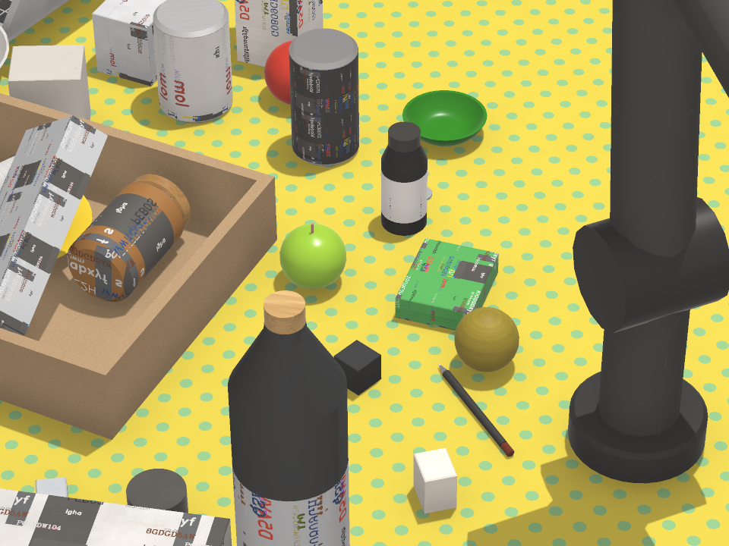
Could you tell me how long the jar is in the real world?
[A] 13 cm
[B] 7 cm
Answer: A
4.1 cm wide hole, the jar pass or not
[A] No
[B] Yes
Answer: A
What's the spatial distance between the jar seen at (128, 237) and the pen seen at (477, 412)?
[A] 20 cm
[B] 118 cm
[C] 36 cm
[D] 65 cm
Answer: C
Let me know the depth of the can seen at (193, 59).
[A] 165 cm
[B] 239 cm
[C] 346 cm
Answer: B
